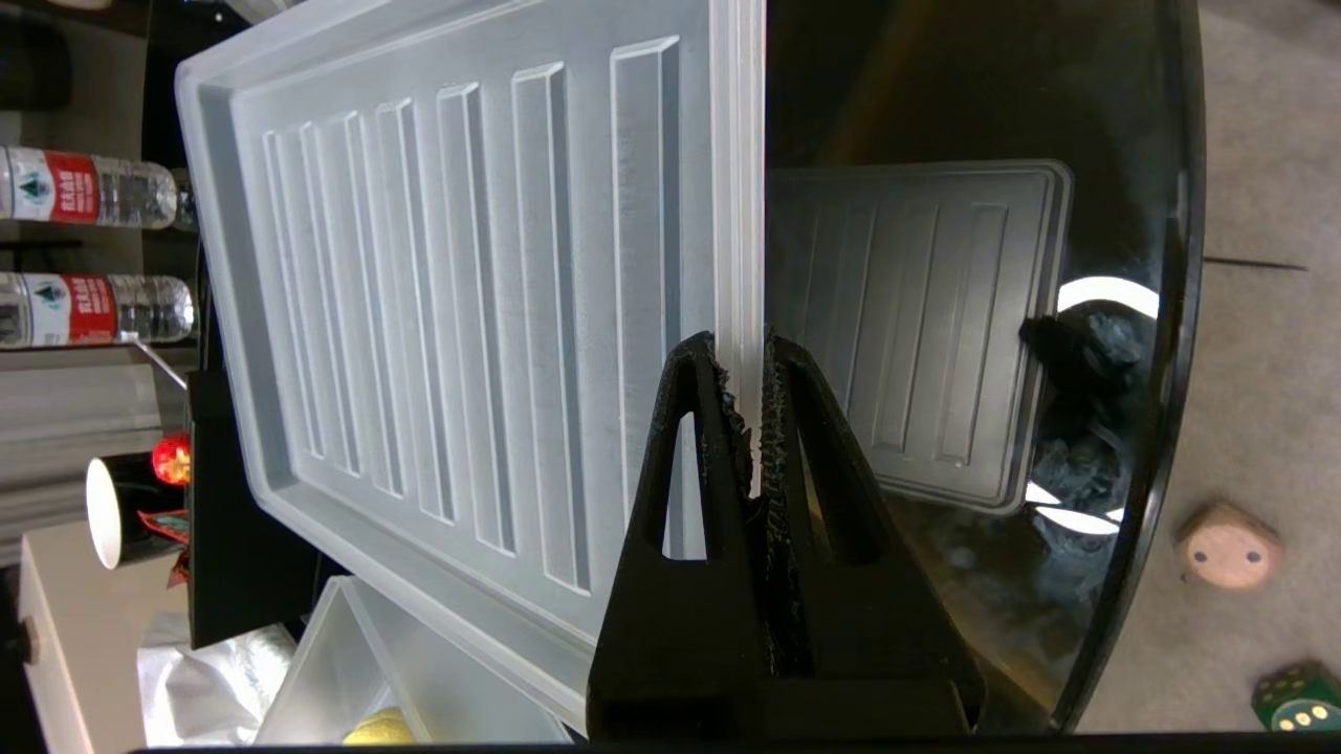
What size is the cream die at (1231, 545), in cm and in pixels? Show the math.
Physical size: about 5.8 cm
Opposite edges: (1210, 584), (1249, 513)
Apparent size = sqrt((1249 - 1210)^2 + (584 - 513)^2) = 81 px
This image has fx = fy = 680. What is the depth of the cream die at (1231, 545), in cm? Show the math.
Distance from the camera = focal length * physical size / apparent size = 680 * 5.8 / 81 = 48.7 cm
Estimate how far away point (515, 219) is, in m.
0.19
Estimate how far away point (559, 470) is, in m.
0.20
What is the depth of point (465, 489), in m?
0.23
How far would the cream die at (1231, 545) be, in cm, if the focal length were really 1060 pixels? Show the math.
Distance from the camera = focal length * physical size / apparent size = 1060 * 5.8 / 81 = 75.9 cm
